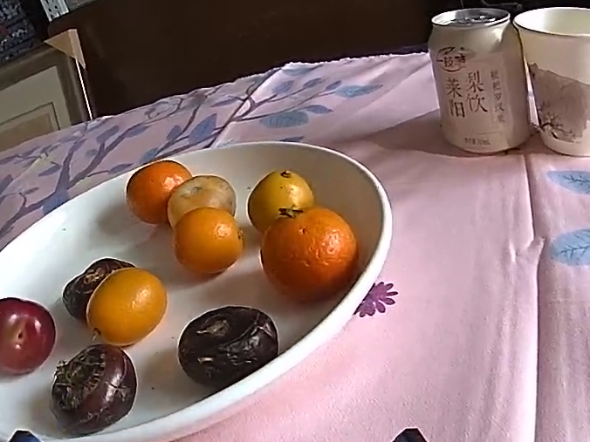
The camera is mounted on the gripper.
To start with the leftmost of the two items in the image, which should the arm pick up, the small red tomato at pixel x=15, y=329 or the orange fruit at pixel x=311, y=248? the small red tomato
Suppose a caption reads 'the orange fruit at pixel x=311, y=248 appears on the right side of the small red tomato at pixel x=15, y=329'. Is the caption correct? yes
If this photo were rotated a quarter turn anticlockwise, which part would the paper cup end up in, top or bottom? top
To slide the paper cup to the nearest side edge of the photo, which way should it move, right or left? right
